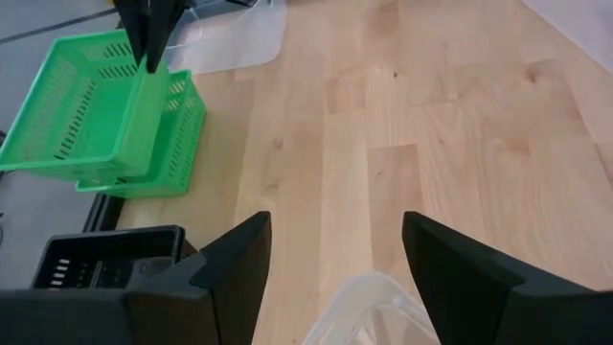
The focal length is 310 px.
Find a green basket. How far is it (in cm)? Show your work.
Position in the image: (81, 137)
Opposite edges: (28, 92), (158, 123)
Span in the image = √((158 − 28)² + (123 − 92)²) = 134 px
True span ≈ 13.8 cm
Distance = focal length × true span / span in the image = 310 × 13.8 / 134 = 31.9 cm
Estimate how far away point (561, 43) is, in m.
0.30
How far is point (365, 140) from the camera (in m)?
0.32
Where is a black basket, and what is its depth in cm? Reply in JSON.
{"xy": [94, 260], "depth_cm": 32.8}
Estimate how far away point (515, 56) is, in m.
0.31
